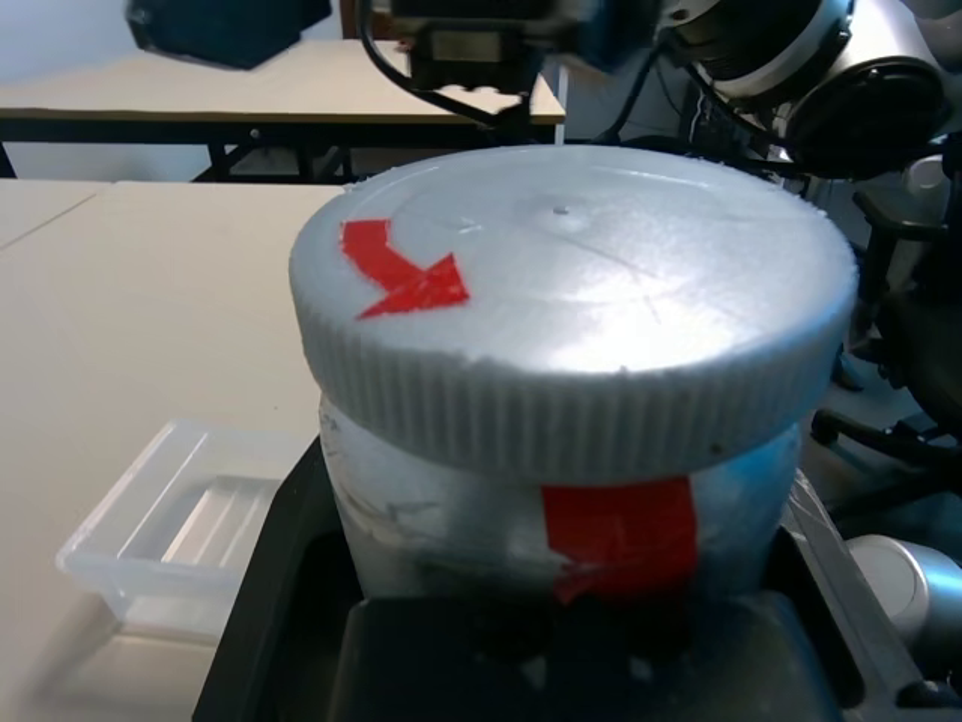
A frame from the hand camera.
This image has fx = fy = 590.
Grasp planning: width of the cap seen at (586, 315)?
5.6 cm
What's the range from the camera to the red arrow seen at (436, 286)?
6.2 cm
